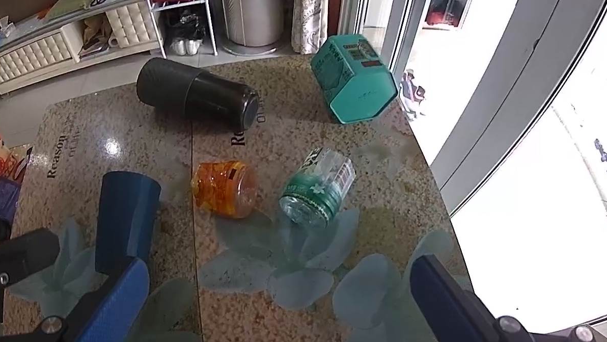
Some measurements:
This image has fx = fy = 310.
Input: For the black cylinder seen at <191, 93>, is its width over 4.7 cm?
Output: yes
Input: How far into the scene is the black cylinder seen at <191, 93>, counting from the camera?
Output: 40.2 cm
